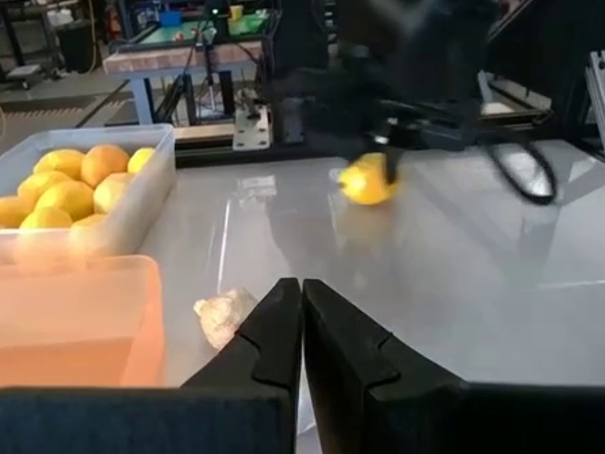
Prompt: Report the depth value at the point at (27, 167). I need it in mm.
Response: 505 mm.

Prompt: Please compare the point at (355, 132) and the point at (98, 25) and say which is nearer to the camera.
Response: The point at (355, 132).

Prompt: How far back from the lens is the point at (77, 86)? I need it in mm.
Response: 4449 mm.

